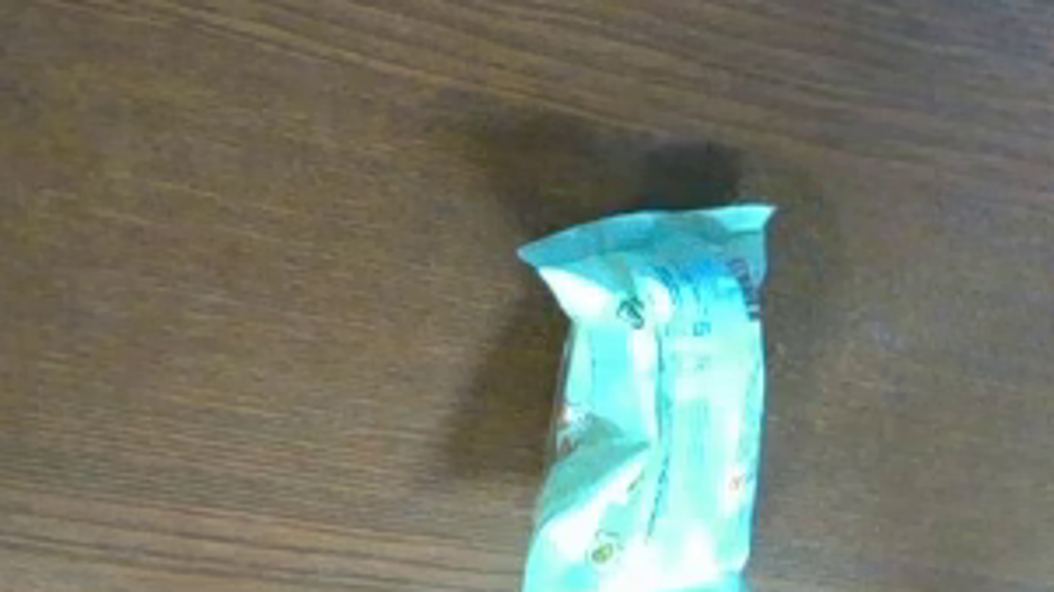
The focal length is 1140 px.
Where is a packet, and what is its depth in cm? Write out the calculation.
Location: (649, 274)
Edge pixels: (556, 427), (759, 426)
Span in pixels = √((759 - 556)² + (427 - 426)²) = 203 px
Real span ≈ 5.5 cm
Distance from the camera = focal length × real span / span in pixels = 1140 × 5.5 / 203 = 30.9 cm
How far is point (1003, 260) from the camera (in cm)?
35.0
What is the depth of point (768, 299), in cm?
34.8
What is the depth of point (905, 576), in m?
0.366
